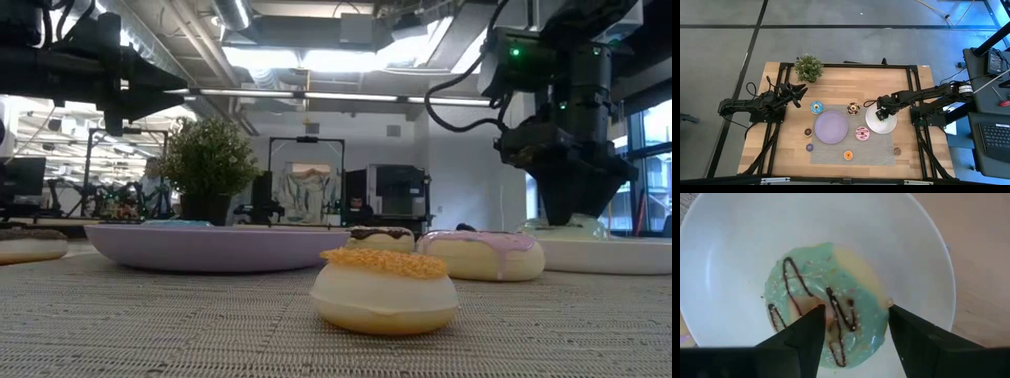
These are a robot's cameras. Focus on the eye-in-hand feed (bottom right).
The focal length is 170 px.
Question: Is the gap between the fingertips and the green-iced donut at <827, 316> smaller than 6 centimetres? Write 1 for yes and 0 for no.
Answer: 1

